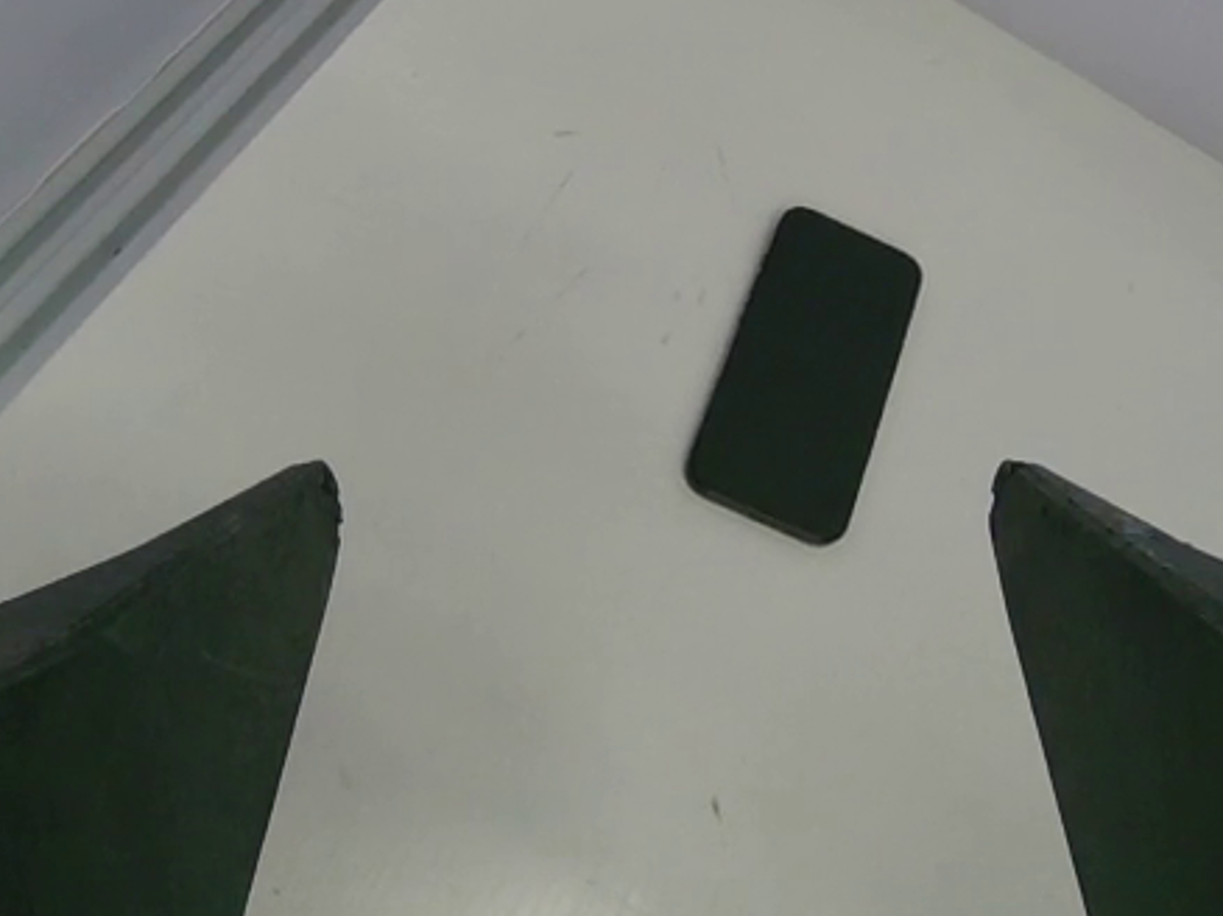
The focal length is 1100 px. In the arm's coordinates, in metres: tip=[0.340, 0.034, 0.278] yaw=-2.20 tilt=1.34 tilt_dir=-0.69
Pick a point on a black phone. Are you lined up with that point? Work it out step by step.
Black phone: at (786, 442)
Spot straight below the gripper: (482, 729)
Gap right in the image ≈ 0.114 m
Gap up in the image ≈ 0.117 m
Image right, in the arm's axes = (cos(yaw), sin(yaw)) = (cos(-2.20), sin(-2.20)) = (-0.589, -0.808)
Image up, in the arm's axes = (-sin(yaw), cos(yaw)) = (0.808, -0.589)
Move = gap right × image right + gap up × image up = 0.114 × (-0.589, -0.808) + 0.117 × (0.808, -0.589) = (0.027, -0.161) m
New position = tip + move = (0.340, 0.034) + (0.027, -0.161) = (0.367, -0.127) m
Length of the move = √(0.027² + (-0.161)²) = 0.163 m
Lined up (within 0.02 m)? 0.163 ≥ 0.02, so no
